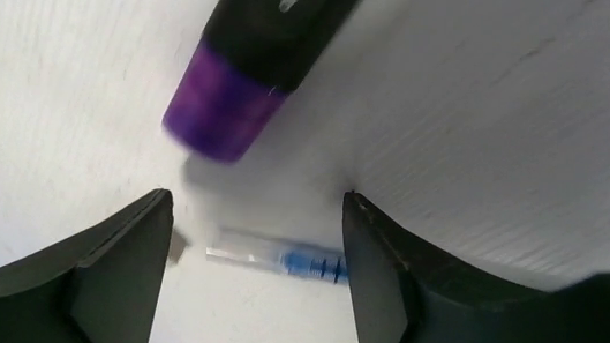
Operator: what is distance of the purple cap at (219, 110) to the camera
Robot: Roughly 0.12 m
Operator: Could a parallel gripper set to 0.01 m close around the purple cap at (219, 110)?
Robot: No
